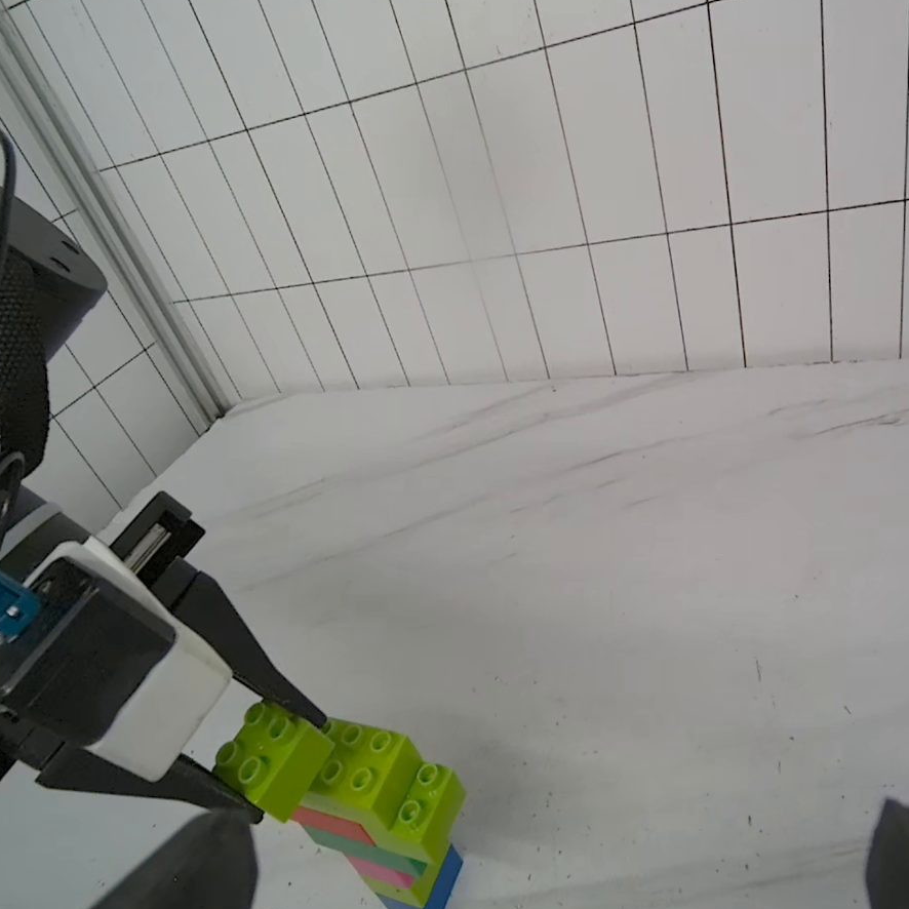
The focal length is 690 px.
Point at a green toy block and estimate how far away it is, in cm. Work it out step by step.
Location: (272, 759)
Opposite edges: (238, 733), (310, 784)
Size in the image = √((310 - 238)² + (784 - 733)²) = 88 px
Actual size ≈ 3.6 cm
Distance from the camera = focal length · actual size / size in the image = 690 · 3.6 / 88 = 28.2 cm
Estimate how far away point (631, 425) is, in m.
0.65
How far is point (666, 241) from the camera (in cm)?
62.8
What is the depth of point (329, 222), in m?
0.74
